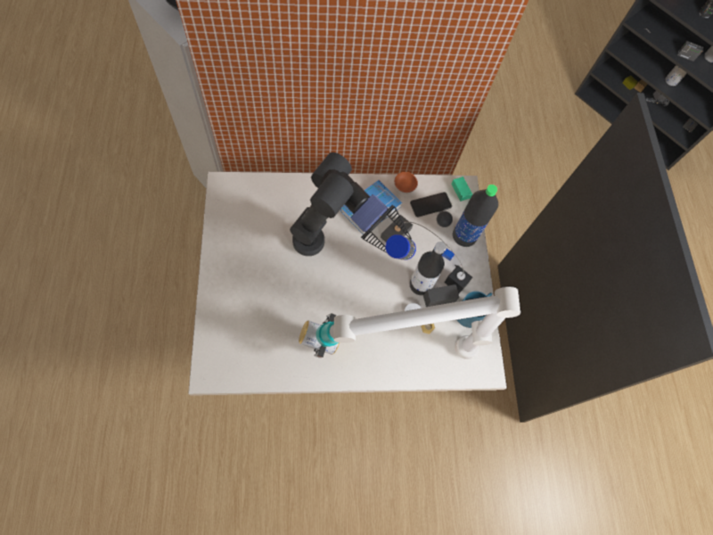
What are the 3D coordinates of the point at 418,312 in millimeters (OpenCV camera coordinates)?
(151, 110, 1315)

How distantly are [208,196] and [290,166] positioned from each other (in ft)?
1.64

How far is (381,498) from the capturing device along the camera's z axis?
2319 mm

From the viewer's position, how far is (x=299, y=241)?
1.72 metres

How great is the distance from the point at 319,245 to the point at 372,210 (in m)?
0.35

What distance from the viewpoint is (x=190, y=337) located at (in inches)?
99.55

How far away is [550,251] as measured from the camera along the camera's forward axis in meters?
2.17

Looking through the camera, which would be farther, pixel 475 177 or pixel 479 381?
pixel 475 177

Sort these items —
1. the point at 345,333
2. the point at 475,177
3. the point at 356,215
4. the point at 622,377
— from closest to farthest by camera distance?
the point at 345,333 < the point at 356,215 < the point at 622,377 < the point at 475,177

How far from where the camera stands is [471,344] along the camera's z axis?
62.76 inches

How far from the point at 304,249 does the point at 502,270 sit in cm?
132.7

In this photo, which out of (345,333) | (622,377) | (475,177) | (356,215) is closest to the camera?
(345,333)

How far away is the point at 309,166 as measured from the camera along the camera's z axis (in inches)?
88.87

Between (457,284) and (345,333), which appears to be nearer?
(345,333)

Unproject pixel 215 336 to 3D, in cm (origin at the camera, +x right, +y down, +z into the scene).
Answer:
(-43.6, 21.3, 166.1)

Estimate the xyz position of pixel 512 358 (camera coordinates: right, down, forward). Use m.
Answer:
(0.749, 0.433, 2.577)

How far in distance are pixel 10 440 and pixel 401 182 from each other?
1.98 metres

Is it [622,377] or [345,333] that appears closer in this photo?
[345,333]

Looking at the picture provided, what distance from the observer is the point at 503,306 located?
1269 millimetres

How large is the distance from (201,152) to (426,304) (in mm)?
1312

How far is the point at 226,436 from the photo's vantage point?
7.778ft

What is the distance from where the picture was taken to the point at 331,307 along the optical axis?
1.73 metres

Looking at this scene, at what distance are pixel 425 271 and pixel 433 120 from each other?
69.8 cm
